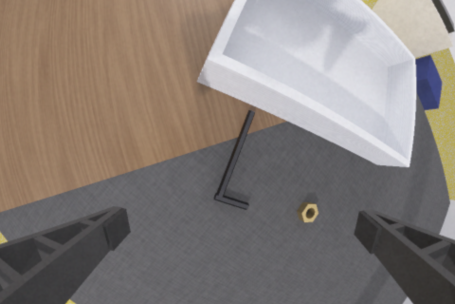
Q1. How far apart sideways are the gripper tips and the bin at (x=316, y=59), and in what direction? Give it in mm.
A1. Best guess: 82 millimeters right.

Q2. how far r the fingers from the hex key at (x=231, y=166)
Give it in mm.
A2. I'd put it at 100 millimeters.

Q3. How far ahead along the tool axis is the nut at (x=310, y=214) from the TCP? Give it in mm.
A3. Something like 123 millimeters.

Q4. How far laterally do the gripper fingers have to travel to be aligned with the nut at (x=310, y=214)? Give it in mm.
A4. Estimate: 72 millimeters right.

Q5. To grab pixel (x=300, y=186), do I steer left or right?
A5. Going by the photo, right.

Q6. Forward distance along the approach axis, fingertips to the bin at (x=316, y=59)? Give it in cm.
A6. Around 15.2 centimeters forward.

